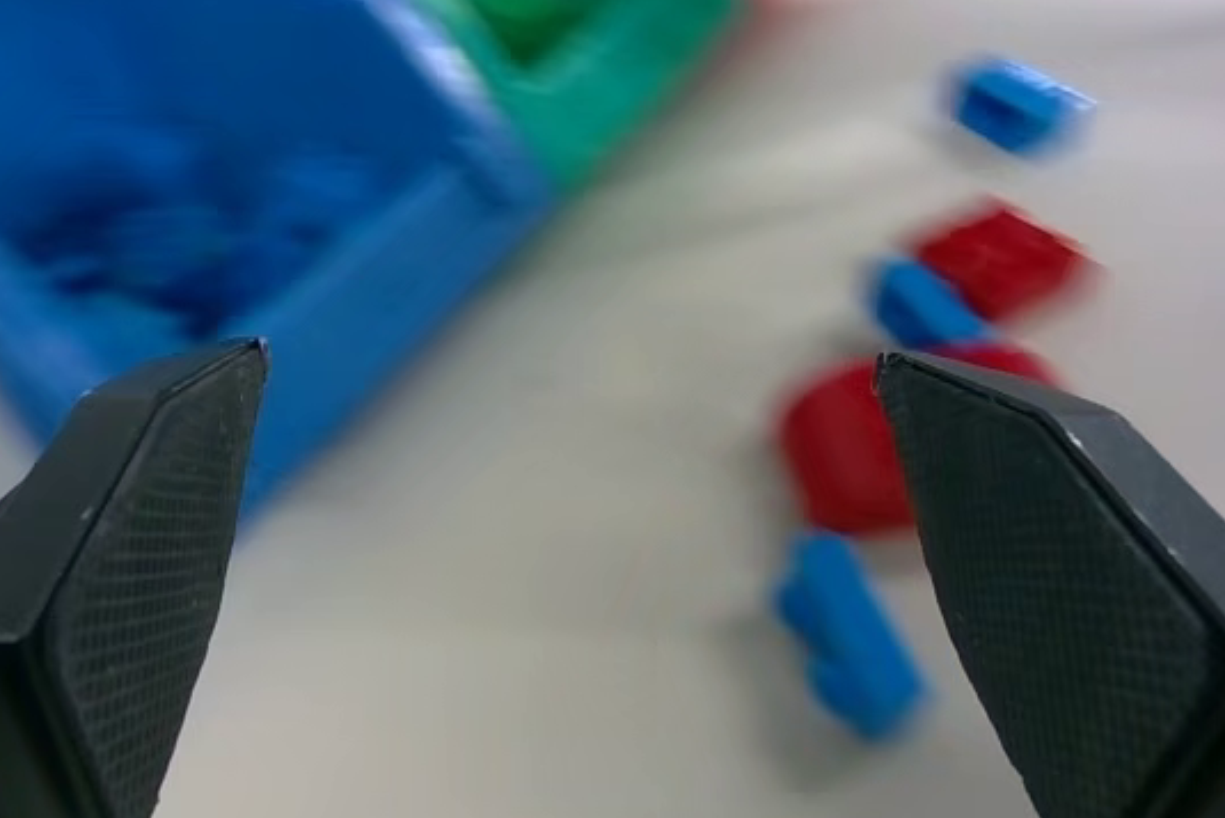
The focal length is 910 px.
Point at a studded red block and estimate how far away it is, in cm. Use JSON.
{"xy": [1006, 264], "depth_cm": 22.1}
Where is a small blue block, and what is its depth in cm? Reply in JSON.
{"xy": [1010, 104], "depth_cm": 26.7}
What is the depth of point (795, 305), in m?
0.229
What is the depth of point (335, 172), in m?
0.236
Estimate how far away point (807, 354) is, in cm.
21.6
